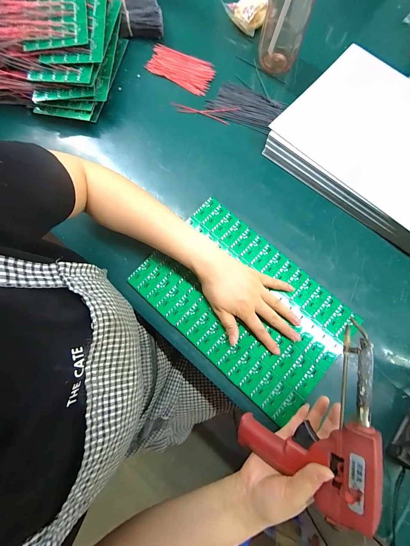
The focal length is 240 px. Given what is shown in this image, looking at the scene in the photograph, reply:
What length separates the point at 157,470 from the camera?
2.917ft

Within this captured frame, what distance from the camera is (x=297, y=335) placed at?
1.117 feet

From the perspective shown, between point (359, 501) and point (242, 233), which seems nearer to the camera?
point (359, 501)

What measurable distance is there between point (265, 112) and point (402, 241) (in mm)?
314

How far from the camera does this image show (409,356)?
13.65 inches

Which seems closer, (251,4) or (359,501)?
(359,501)

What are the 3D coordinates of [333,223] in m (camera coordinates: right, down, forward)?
(0.206, -0.080, 0.387)

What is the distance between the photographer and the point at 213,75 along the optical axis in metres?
0.45

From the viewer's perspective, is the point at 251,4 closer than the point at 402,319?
No

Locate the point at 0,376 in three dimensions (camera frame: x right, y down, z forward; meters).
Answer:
(-0.149, 0.075, 0.175)

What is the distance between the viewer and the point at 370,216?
0.38 metres

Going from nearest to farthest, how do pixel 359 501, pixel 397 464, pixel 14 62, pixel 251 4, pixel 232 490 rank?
pixel 359 501 → pixel 232 490 → pixel 397 464 → pixel 14 62 → pixel 251 4

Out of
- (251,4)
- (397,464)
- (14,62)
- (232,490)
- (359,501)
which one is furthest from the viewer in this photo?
(251,4)

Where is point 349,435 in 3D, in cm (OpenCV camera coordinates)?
(13.9, 15.6, 23.2)

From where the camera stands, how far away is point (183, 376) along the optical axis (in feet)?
1.46

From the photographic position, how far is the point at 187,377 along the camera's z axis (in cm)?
44.6

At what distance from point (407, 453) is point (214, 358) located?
0.26 m

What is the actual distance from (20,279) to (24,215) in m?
0.06

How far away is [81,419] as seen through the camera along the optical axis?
0.706 feet

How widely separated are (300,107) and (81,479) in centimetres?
59.1

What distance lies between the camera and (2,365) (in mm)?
178

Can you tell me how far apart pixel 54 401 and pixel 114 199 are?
0.756 ft

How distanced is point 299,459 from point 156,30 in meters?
0.71
